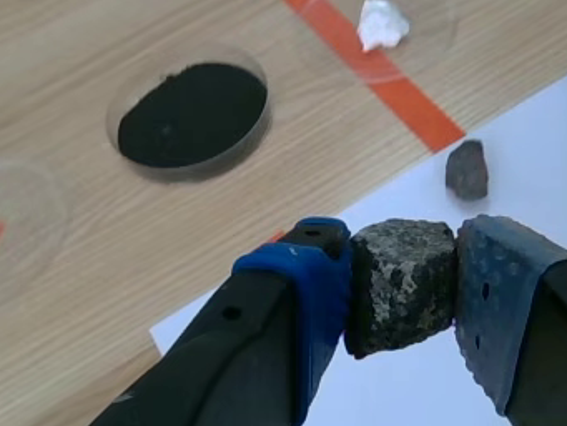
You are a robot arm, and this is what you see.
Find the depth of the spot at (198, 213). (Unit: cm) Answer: About 33.1 centimetres
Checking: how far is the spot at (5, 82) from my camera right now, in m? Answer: About 0.419 metres
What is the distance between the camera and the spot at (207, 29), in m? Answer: About 0.409 metres
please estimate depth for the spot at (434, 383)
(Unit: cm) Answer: About 25.6 centimetres
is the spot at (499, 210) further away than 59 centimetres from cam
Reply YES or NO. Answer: NO
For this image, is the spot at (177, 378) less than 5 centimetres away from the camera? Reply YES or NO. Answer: NO
